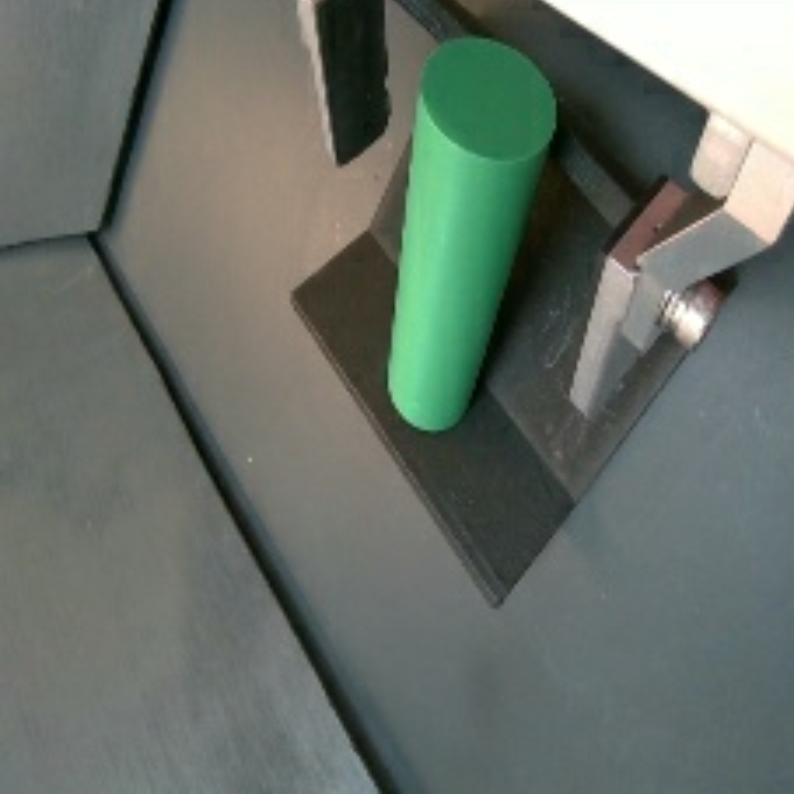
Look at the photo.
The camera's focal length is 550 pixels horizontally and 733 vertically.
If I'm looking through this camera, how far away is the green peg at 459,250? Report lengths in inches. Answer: 5.4 inches.
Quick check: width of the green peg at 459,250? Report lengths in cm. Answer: 3.0 centimetres.
